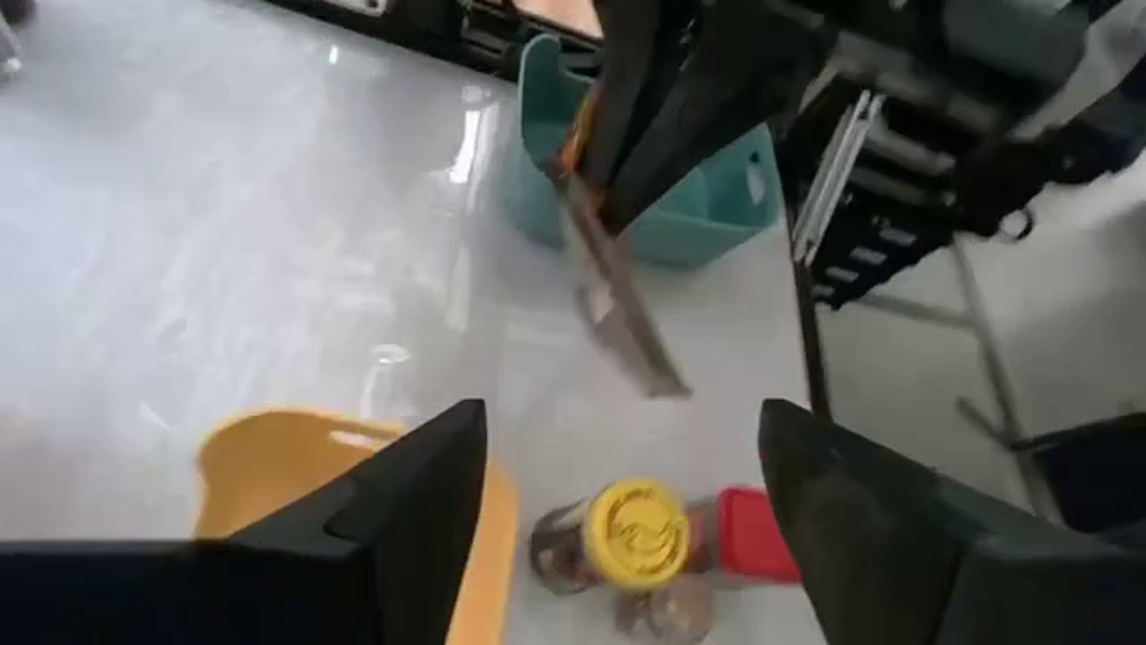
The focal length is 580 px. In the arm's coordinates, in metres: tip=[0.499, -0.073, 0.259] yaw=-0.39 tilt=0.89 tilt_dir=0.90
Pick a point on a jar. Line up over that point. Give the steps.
Jar: at (611, 540)
Going straight down, the gripper lands at: (445, 571)
Offset right in the image ≈ 0.060 m
Offset up in the image ≈ 0.004 m
Image right, in the arm's axes = (cos(yaw), sin(yaw)) = (cos(-0.39), sin(-0.39)) = (0.925, -0.380)
Image up, in the arm's axes = (-sin(yaw), cos(yaw)) = (0.380, 0.925)
Move = offset right * image right + offset up * image up = 0.060 * (0.925, -0.380) + 0.004 * (0.380, 0.925) = (0.057, -0.019) m
Goal = tip + move = (0.499, -0.073) + (0.057, -0.019) = (0.556, -0.092) m
Length of the move = sqrt(0.057^2 + (-0.019)^2) = 0.060 m
Lined up before the move (within 0.02 m)? 0.060 >= 0.02, so no
